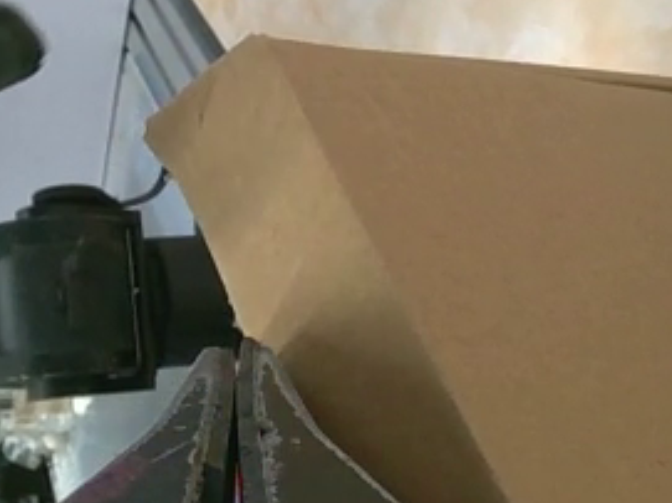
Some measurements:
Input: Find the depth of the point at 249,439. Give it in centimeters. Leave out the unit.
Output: 10.4
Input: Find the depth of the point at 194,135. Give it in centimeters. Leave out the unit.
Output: 18.0
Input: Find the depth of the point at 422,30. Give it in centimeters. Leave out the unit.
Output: 36.5
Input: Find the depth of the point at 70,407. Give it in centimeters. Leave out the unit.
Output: 84.0
